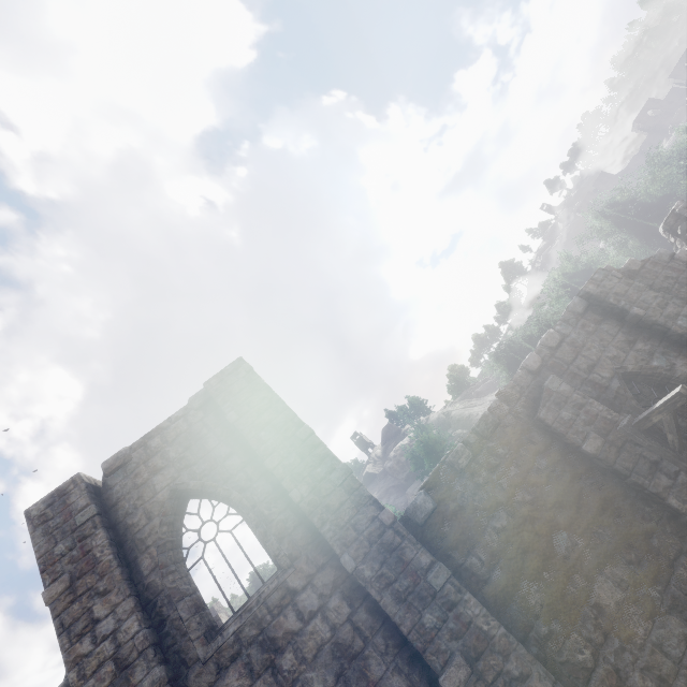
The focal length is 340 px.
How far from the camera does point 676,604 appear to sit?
617 cm

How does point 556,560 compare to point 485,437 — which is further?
point 485,437

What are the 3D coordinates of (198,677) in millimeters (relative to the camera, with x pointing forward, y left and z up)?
(6078, 2574, -5917)

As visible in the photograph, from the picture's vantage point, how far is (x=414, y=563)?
659cm

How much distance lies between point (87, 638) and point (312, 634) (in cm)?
414

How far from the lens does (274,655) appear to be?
6180mm

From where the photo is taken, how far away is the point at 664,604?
6184mm

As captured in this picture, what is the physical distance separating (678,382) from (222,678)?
1216cm

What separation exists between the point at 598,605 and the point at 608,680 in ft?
3.31

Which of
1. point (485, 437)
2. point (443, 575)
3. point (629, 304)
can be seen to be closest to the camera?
point (443, 575)

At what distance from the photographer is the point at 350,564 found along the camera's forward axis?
664 centimetres

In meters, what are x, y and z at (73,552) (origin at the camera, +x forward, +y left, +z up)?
(7.23, 5.69, -4.40)

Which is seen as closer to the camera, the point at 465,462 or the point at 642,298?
the point at 465,462

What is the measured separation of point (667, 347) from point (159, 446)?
45.0 feet

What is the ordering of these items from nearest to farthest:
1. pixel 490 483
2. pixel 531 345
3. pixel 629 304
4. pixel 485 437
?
pixel 490 483 → pixel 485 437 → pixel 629 304 → pixel 531 345

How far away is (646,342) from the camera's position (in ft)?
30.8

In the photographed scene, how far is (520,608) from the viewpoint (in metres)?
6.32

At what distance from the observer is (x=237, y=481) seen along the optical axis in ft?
26.7

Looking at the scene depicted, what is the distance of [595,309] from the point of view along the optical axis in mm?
10219

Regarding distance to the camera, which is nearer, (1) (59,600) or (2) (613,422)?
(1) (59,600)

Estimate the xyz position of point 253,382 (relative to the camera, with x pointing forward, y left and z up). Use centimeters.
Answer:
(938, 245, -107)

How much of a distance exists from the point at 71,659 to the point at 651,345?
48.3ft

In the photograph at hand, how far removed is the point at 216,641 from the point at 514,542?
19.9 feet
